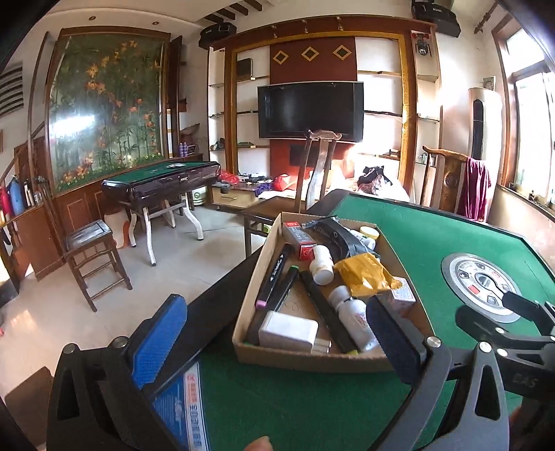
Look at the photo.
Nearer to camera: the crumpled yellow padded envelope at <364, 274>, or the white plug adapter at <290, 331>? The white plug adapter.
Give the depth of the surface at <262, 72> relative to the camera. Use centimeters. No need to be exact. 212 cm.
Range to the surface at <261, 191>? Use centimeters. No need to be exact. 231 cm.
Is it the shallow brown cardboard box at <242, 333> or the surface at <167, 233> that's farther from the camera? The surface at <167, 233>.
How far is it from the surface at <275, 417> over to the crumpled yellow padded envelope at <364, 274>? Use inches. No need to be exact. 7 in.
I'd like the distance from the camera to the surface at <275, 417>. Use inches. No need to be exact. 5 in.
